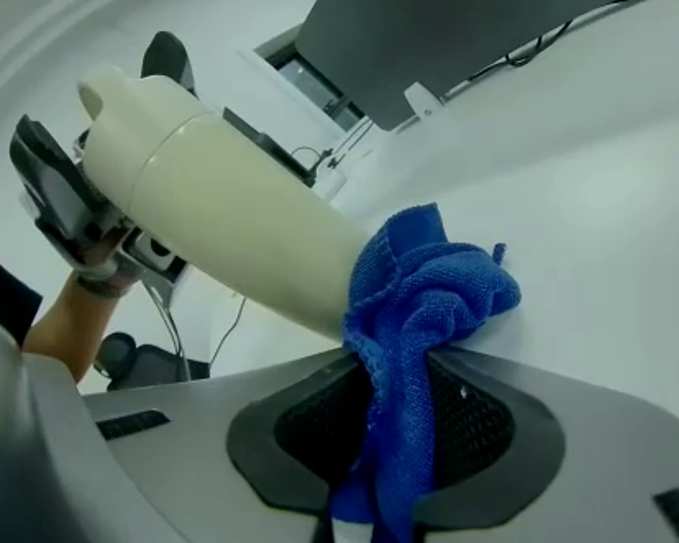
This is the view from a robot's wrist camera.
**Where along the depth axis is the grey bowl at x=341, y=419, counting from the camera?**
This image doesn't seem to have a grey bowl in it.

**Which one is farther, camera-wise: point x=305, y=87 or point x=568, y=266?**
Point x=305, y=87

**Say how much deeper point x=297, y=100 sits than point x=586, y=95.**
164cm

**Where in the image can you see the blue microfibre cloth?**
x=430, y=286

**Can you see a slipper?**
No

